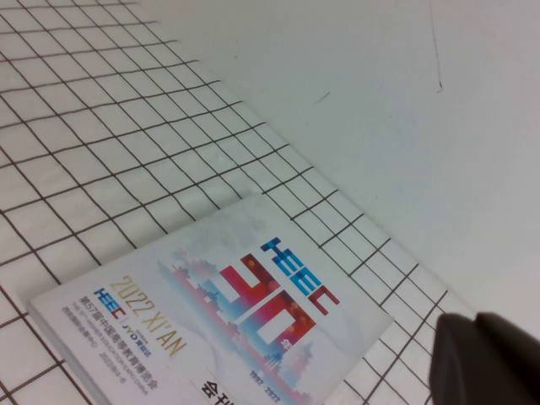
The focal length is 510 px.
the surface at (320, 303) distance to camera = 53.1 cm
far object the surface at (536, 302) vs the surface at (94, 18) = the surface at (94, 18)
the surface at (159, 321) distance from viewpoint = 43.0 cm
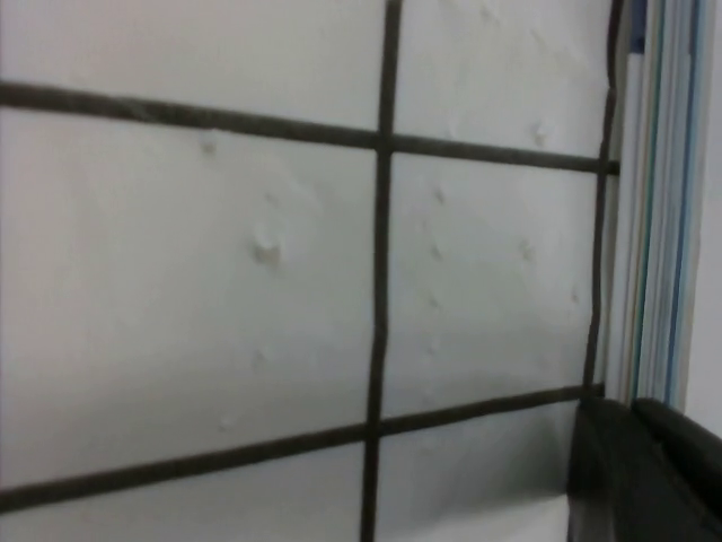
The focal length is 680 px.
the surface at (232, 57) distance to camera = 11.4 cm
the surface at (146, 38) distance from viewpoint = 10.7 cm
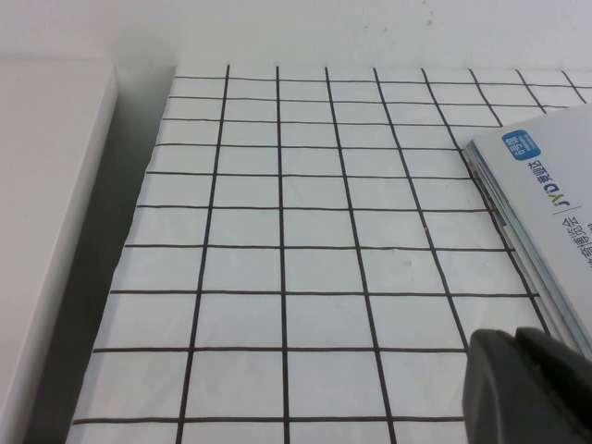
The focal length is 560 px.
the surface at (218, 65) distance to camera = 63.7 cm
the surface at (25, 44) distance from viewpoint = 60.8 cm
